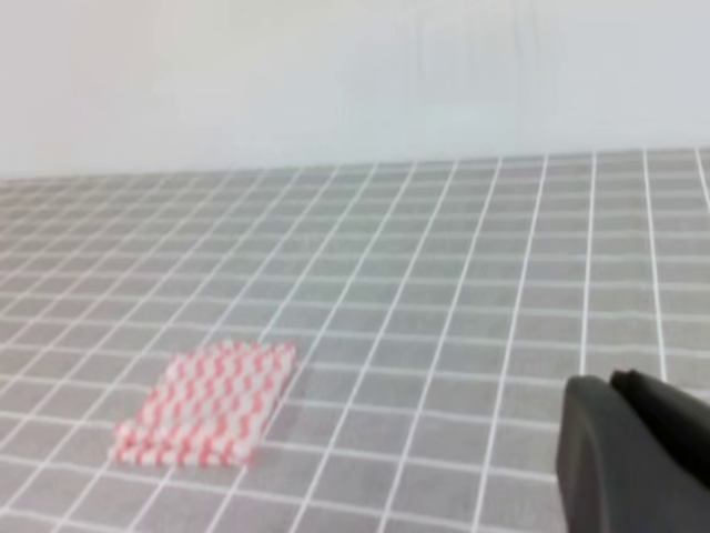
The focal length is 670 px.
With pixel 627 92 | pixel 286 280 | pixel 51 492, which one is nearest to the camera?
pixel 51 492

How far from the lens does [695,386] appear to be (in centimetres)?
38.6

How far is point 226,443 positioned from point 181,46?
501 mm

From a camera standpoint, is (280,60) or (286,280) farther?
(280,60)

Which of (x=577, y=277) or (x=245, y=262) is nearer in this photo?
(x=577, y=277)

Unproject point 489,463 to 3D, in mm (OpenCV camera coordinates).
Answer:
(79, 95, 363)

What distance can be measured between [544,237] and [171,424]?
1.065 feet

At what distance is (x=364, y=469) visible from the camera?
373 mm

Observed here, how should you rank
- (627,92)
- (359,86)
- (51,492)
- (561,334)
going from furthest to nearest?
(359,86) > (627,92) > (561,334) > (51,492)

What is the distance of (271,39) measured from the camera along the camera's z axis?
2.315ft

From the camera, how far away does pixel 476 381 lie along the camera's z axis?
1.373 feet

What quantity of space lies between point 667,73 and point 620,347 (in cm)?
31.1

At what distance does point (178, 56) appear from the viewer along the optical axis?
29.48 inches

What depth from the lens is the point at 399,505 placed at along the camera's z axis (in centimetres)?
34.9

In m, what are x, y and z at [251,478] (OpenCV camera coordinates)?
(-0.051, 0.108, 0.379)

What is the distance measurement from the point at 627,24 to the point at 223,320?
0.429 metres

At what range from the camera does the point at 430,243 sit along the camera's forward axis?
0.571 m

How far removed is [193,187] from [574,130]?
0.405m

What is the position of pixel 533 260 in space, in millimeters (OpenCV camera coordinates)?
(147, -20, 524)

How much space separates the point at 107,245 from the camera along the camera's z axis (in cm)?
66.5

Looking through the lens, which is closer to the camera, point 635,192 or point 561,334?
point 561,334

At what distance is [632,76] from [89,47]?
0.579m

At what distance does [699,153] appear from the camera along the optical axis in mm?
630
